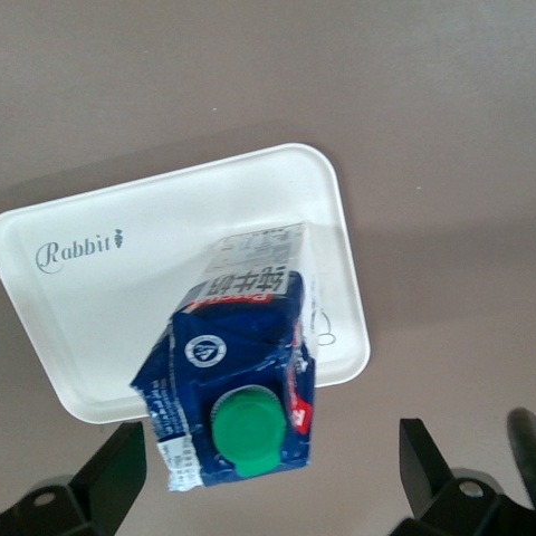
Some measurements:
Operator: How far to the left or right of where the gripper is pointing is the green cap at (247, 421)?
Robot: left by 12 mm
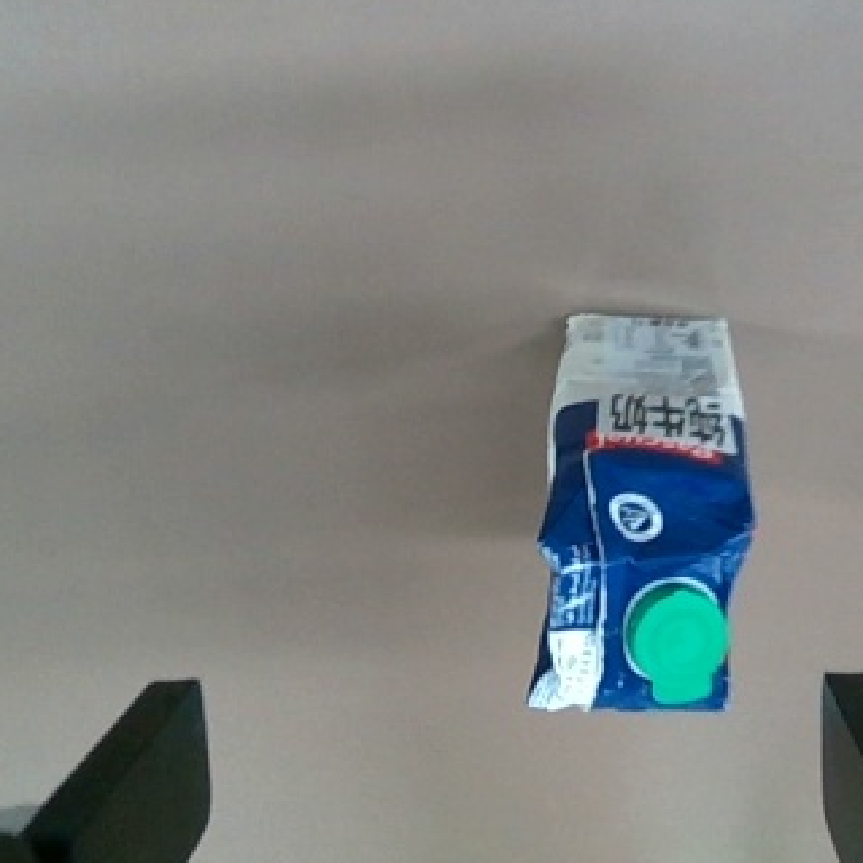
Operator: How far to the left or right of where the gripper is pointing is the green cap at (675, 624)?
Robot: right by 41 mm
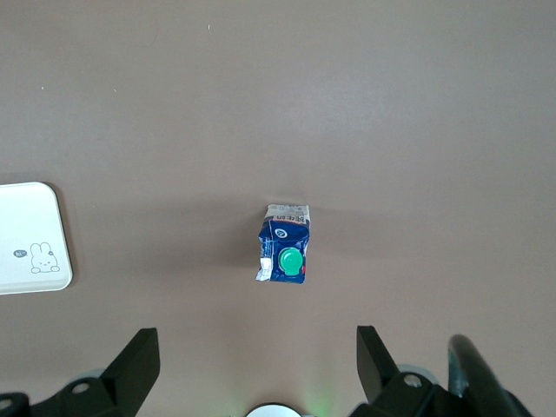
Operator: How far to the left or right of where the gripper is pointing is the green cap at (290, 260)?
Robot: right by 28 mm
